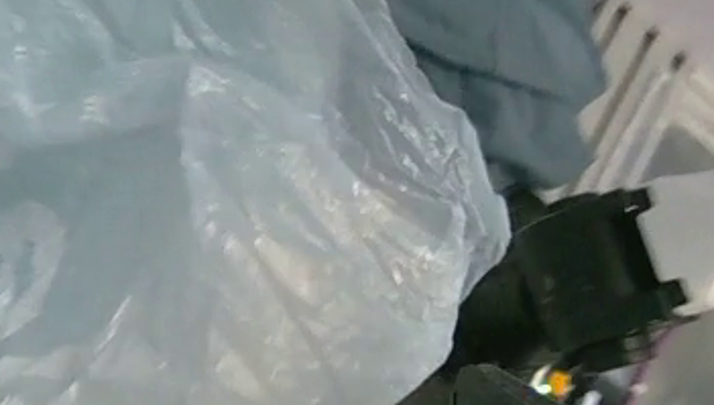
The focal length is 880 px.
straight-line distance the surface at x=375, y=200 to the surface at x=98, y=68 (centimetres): 5.1
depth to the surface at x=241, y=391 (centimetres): 14.2
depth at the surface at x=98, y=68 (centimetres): 14.1
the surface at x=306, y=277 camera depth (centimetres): 14.3
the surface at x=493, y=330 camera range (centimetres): 52.0
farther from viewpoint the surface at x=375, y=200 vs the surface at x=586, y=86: surface at x=586, y=86
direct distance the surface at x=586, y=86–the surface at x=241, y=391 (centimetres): 51.9
